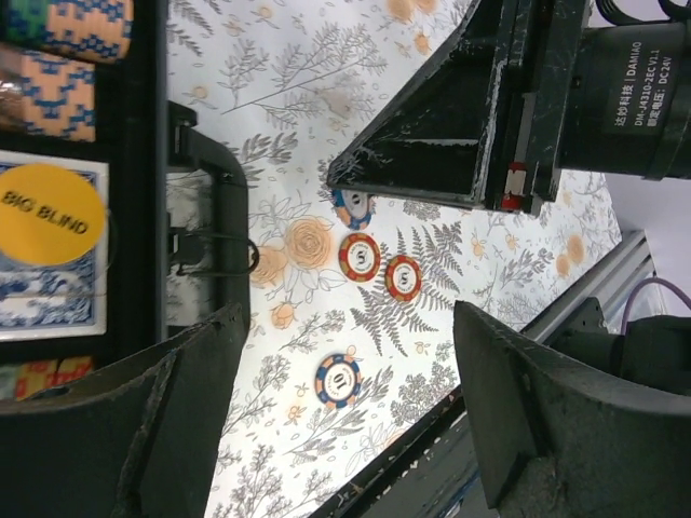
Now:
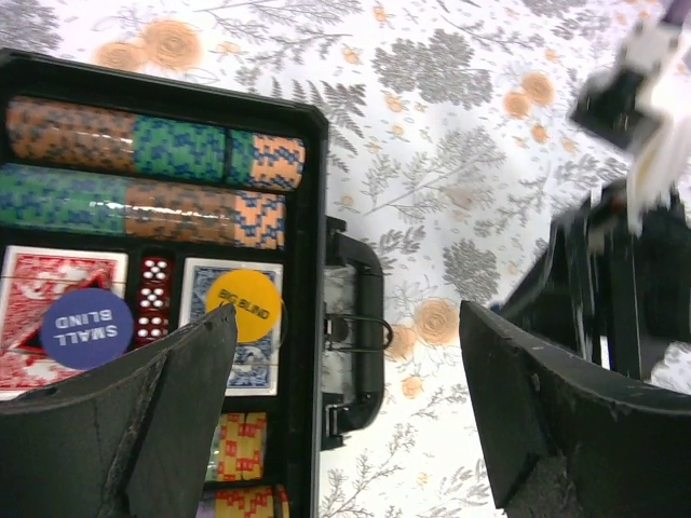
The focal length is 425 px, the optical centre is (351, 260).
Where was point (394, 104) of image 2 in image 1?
out of view
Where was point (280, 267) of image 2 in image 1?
[104, 166]
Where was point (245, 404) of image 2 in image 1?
[59, 348]
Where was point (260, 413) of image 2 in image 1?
[82, 358]
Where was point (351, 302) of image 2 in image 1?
[207, 219]
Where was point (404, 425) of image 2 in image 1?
[274, 358]
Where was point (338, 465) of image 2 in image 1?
hidden
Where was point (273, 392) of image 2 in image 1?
[100, 330]
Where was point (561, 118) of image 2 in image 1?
[444, 30]
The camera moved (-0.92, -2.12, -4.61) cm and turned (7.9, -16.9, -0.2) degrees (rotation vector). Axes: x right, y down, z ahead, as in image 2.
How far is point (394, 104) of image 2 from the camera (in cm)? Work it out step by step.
Match in image 1: out of view, so can't triangulate
Depth ≈ 39.3 cm
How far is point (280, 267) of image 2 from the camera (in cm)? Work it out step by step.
Match in image 1: (104, 166)
Lens distortion: small
With the camera's turn undone = (104, 166) rotated by (-7.9, 16.9, 0.2) degrees = (254, 233)
Shift in y = 233 - 267 = -34 px
Pixels from centre = 233 - 260 = -27 px
Depth = (focal length * move down - pixels from centre * move ahead) / shift = (425 * (-2.12) - (-27) * (-4.61)) / (-34) = (-901 - 124.47) / (-34) = -1025.47 / (-34) = 30.2 cm
